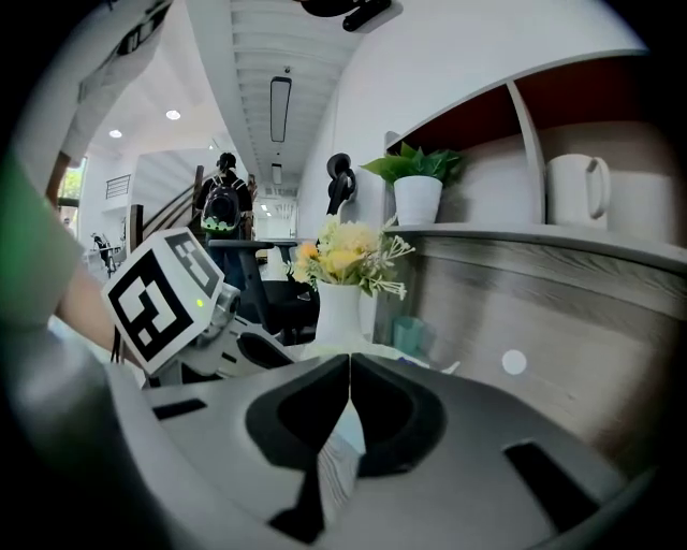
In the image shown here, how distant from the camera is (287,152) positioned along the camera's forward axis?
8.855 feet

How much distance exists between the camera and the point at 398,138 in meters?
0.295

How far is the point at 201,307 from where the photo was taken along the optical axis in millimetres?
74

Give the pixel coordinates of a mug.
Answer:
(574, 187)

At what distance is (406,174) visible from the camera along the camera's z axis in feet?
0.960

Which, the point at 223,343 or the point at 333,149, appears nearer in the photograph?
the point at 223,343

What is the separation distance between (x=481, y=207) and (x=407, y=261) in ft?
0.737

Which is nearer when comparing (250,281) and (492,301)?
(492,301)

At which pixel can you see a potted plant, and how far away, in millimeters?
(415, 187), 281 millimeters

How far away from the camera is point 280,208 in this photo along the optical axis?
191.79 inches

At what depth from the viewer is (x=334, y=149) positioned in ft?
3.867

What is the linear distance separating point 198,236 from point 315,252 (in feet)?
12.440

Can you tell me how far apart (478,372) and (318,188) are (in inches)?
78.33

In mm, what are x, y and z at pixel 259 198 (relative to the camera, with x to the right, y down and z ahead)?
(-2843, -2462, 4594)

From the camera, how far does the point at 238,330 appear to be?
0.450 ft

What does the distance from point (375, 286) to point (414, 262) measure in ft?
0.919

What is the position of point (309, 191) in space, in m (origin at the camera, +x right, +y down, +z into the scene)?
(-0.564, -1.244, 2.257)

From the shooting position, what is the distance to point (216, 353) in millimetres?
90

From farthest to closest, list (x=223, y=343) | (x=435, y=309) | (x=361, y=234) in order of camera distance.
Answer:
(x=435, y=309), (x=361, y=234), (x=223, y=343)
